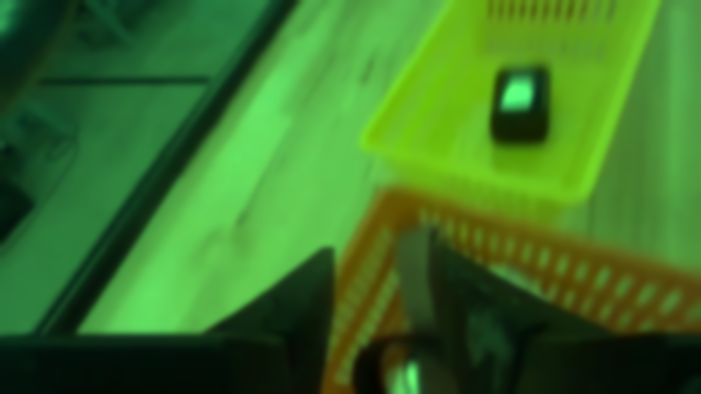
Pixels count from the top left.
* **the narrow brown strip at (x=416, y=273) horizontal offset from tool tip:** right: 19 mm
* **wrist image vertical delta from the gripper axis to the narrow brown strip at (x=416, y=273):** down: 32 mm
